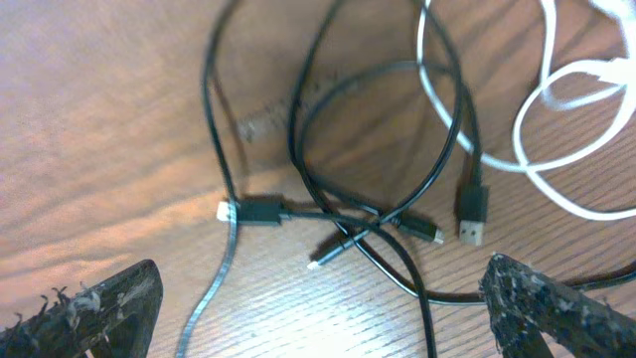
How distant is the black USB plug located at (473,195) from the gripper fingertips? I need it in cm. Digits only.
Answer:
13
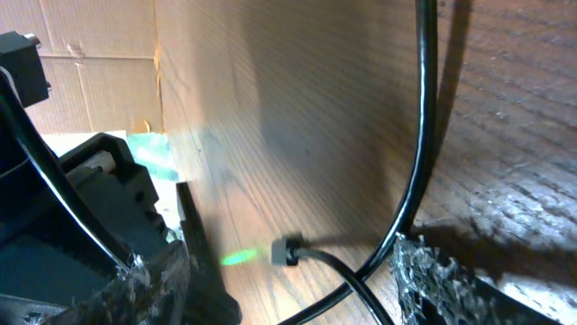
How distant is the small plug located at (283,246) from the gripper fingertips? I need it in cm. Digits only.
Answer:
8
